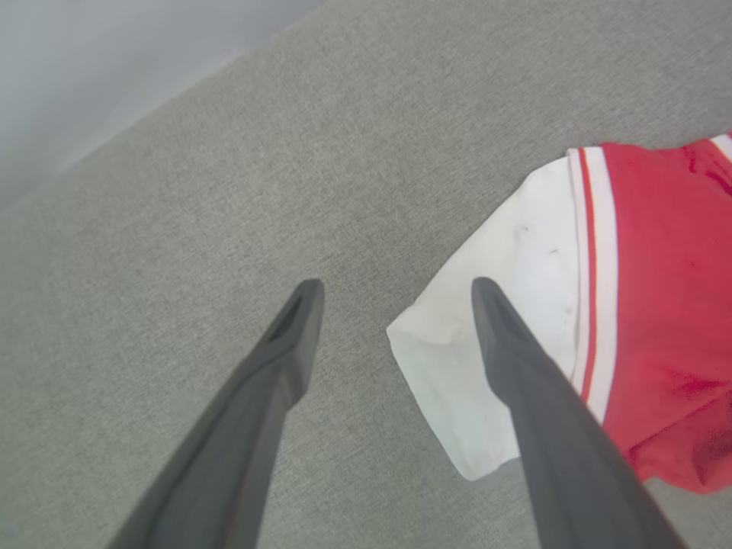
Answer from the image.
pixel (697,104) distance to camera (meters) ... 0.190
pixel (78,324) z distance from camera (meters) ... 0.241
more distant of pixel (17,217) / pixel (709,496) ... pixel (17,217)
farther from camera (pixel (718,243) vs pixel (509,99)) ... pixel (509,99)
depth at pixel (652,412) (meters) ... 0.165
